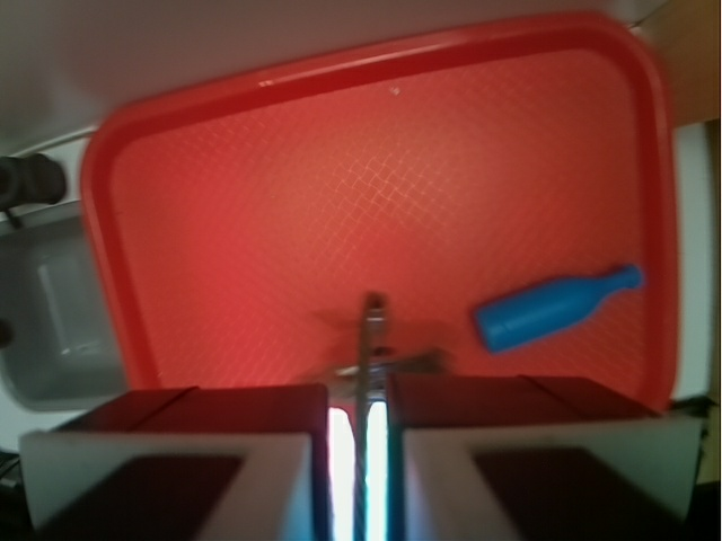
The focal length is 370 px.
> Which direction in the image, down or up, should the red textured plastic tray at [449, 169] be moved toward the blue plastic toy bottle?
down
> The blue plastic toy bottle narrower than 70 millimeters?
yes
